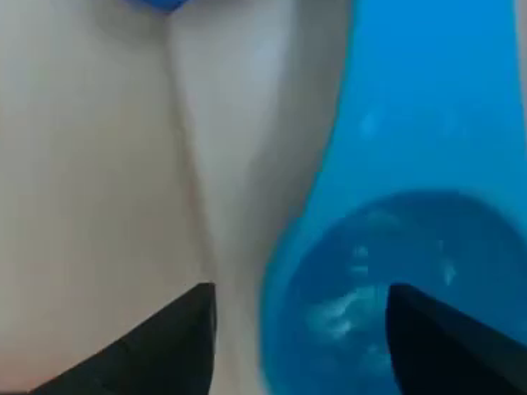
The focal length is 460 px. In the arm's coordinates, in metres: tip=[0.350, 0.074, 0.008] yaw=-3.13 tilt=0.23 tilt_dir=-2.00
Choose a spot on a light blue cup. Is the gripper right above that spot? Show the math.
Light blue cup: pixel (347, 301)
Going straight down, the gripper lands at: (308, 304)
Offset right in the image ~ 0.009 m
Offset up in the image ~ 0.001 m
Image right, in the arm's axes = (cos(yaw), sin(yaw)) = (cos(-3.13), sin(-3.13)) = (-1.000, -0.012)
Image up, in the arm's axes = (-sin(yaw), cos(yaw)) = (0.012, -1.000)
Move = offset right * image right + offset up * image up = 0.009 * (-1.000, -0.012) + 0.001 * (0.012, -1.000) = (-0.009, -0.001) m
New position = tip + move = (0.350, 0.074) + (-0.009, -0.001) = (0.341, 0.073) m
Distance to move = sqrt((-0.009)**2 + (-0.001)**2) = 0.009 m
Lined up (within 0.02 m)? 0.009 < 0.02, so yes
